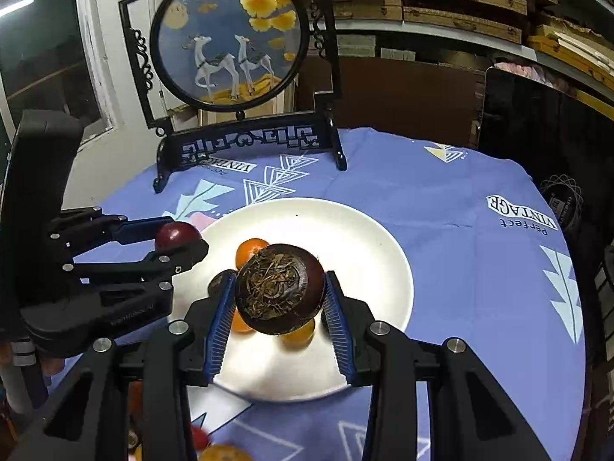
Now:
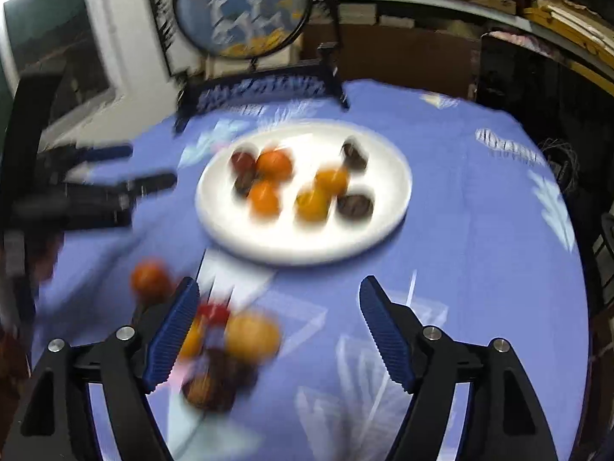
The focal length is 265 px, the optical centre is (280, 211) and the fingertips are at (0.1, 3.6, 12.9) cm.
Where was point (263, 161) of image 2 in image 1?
[242, 255]
